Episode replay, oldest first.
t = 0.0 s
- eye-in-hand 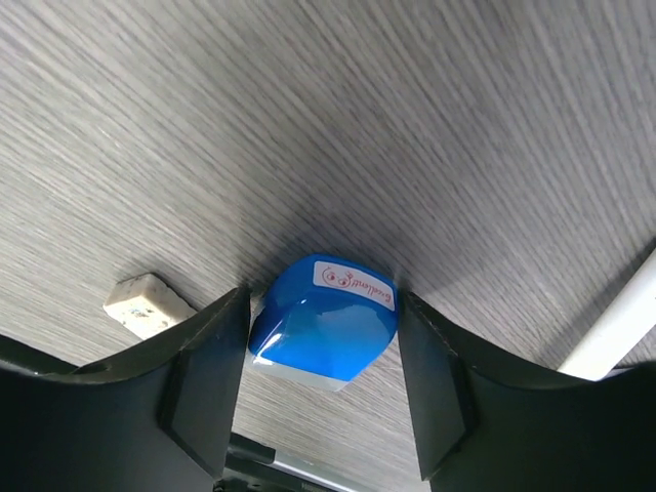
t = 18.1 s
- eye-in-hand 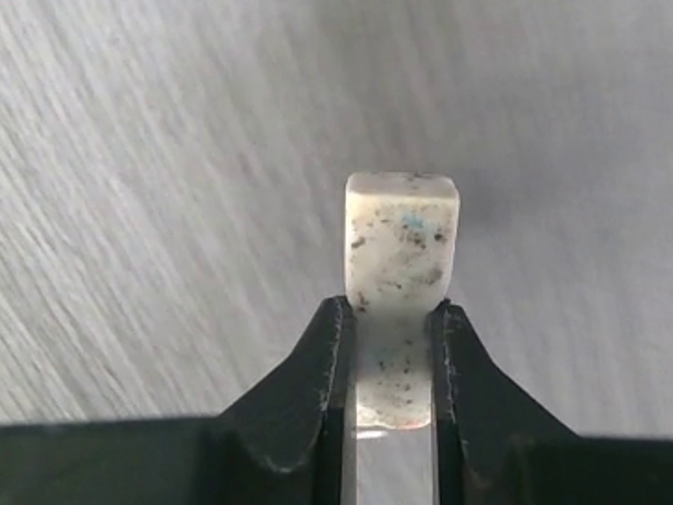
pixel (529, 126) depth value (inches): 6.4
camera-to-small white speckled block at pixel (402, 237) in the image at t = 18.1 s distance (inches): 5.1
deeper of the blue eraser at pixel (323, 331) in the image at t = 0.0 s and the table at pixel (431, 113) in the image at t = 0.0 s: blue eraser
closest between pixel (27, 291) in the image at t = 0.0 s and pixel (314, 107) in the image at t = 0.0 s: pixel (314, 107) in the image at t = 0.0 s
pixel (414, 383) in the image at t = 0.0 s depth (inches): 4.5
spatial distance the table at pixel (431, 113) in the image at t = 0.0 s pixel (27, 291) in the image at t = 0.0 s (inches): 6.4
